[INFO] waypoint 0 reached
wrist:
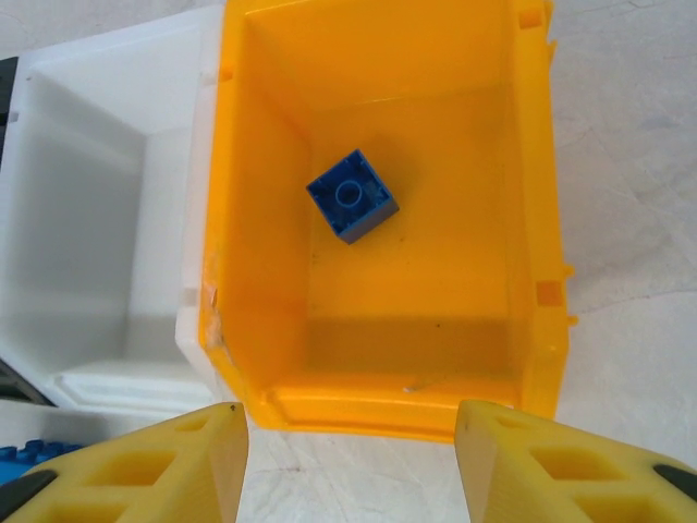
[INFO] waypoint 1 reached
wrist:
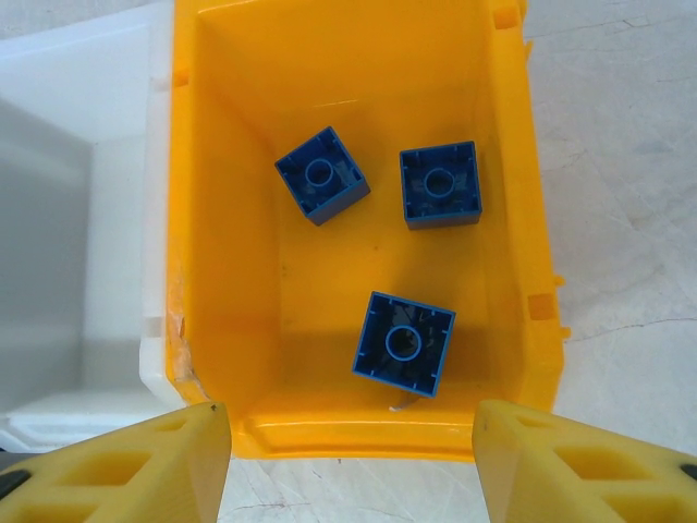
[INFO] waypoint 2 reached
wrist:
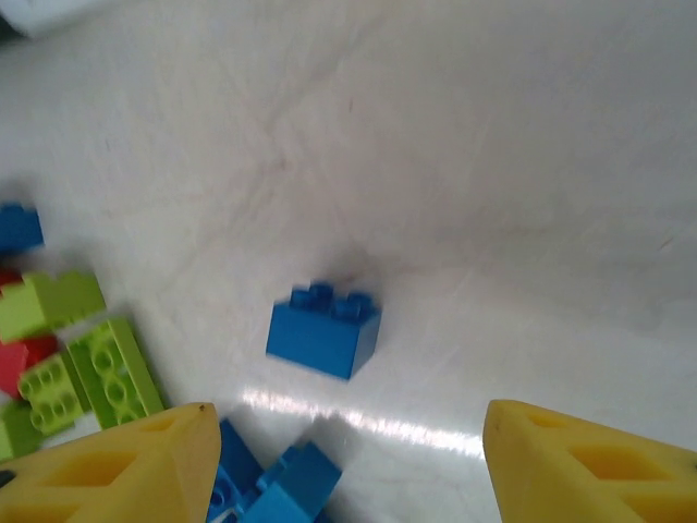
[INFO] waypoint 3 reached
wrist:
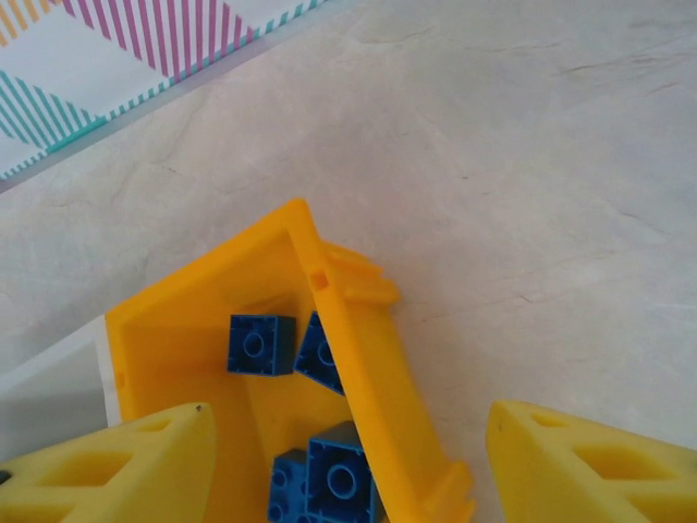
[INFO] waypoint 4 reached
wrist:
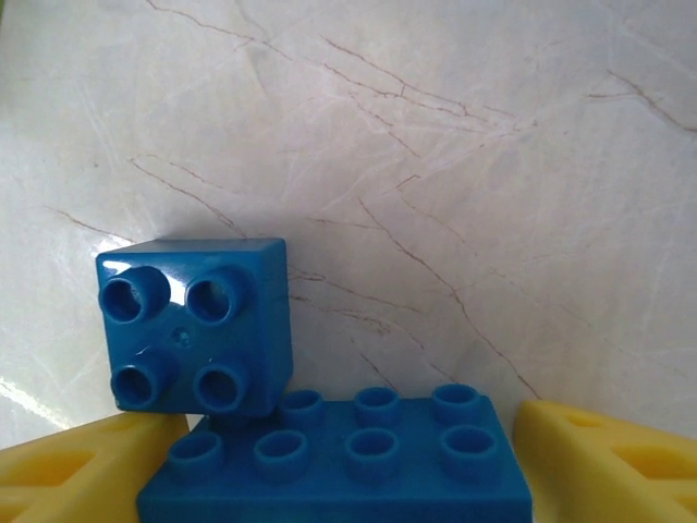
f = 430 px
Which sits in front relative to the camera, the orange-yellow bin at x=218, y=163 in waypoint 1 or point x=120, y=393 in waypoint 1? orange-yellow bin at x=218, y=163 in waypoint 1
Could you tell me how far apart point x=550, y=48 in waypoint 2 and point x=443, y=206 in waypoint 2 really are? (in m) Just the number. 0.062
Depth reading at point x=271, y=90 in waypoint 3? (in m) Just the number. 0.281
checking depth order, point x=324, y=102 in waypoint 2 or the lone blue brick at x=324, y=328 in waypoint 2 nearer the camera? lone blue brick at x=324, y=328 in waypoint 2
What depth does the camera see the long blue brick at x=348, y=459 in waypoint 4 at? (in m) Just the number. 0.070
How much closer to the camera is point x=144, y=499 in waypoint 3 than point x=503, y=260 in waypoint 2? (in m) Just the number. 0.087
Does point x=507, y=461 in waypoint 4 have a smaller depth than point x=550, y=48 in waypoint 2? yep
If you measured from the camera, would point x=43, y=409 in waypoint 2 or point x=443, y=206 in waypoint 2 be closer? point x=443, y=206 in waypoint 2
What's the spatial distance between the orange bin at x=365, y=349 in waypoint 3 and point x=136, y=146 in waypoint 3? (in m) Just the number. 0.275
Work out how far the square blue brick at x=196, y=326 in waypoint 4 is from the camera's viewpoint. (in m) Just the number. 0.078
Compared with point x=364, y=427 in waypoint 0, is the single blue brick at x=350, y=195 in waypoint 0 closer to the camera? nope
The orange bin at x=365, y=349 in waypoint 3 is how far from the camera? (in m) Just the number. 0.165
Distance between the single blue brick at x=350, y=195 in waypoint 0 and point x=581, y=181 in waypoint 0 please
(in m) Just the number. 0.107
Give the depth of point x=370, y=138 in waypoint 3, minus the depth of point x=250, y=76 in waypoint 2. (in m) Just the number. 0.065
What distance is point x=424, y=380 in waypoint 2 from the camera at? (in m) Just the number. 0.163
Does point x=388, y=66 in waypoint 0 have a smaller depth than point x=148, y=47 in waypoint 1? nope
